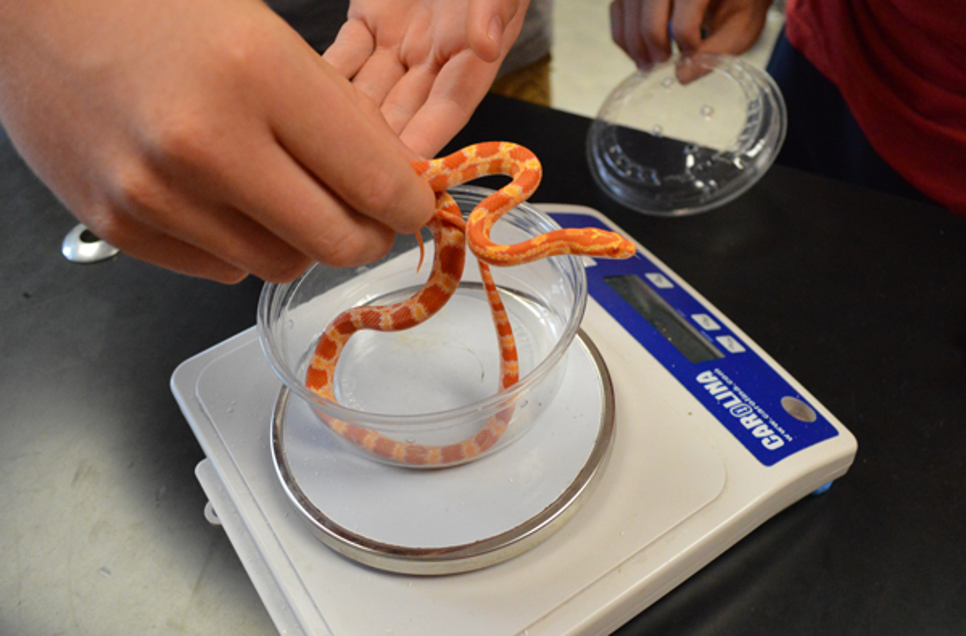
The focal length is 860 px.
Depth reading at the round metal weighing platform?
about 0.30m
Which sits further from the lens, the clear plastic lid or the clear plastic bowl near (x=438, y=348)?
the clear plastic lid
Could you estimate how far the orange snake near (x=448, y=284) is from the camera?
about 0.32m
